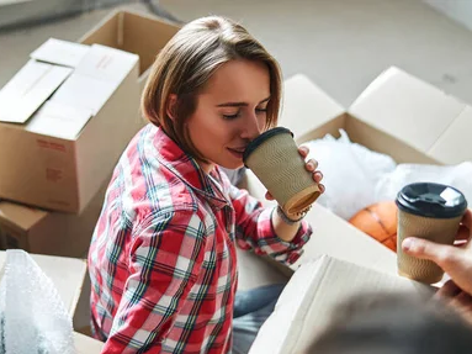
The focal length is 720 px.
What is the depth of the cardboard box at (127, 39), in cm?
212.7
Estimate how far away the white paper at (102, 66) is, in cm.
177.5
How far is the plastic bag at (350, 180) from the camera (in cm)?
173.8
